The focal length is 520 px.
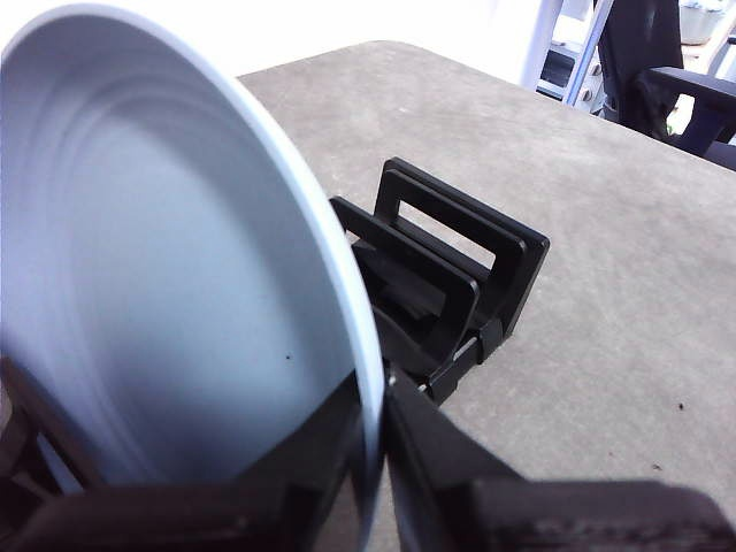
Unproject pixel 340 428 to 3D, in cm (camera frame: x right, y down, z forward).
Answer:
(-0.7, 2.8, 9.6)

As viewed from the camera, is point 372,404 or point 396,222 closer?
point 372,404

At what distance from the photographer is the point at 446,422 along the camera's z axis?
9.8 cm

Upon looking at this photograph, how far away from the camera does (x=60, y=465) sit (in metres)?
0.210

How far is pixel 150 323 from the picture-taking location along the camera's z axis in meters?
0.169

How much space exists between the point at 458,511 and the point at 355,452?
1.70 inches

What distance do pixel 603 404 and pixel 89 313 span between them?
275mm

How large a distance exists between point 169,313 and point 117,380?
4.1cm

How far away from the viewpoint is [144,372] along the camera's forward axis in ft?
0.577

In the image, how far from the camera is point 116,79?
0.145 m

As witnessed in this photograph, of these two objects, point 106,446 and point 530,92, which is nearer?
point 106,446

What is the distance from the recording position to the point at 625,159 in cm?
56.1

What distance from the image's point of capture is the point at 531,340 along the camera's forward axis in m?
0.344

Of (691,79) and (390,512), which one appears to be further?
(691,79)

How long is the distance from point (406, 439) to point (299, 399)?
63mm

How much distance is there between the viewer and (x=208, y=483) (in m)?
0.171

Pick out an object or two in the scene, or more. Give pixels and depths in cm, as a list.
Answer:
- dark chair (667,69): 107.8 cm

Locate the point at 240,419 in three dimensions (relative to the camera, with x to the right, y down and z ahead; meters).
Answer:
(-0.041, 0.044, 0.160)
